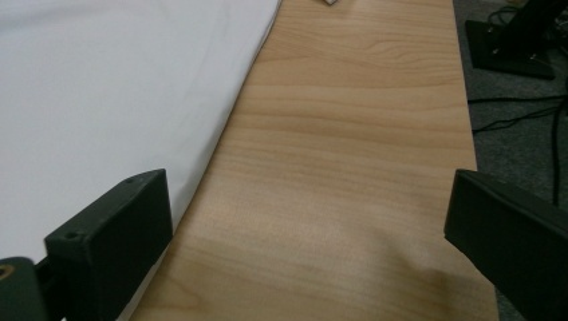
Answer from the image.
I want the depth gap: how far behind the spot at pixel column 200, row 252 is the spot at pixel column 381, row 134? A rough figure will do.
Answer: 3 cm
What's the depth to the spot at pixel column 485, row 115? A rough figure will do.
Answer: 106 cm
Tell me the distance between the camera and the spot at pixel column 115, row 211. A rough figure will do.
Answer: 6 cm
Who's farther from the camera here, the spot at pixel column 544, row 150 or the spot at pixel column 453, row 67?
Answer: the spot at pixel column 544, row 150
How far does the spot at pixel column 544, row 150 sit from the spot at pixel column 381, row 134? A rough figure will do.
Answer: 119 cm
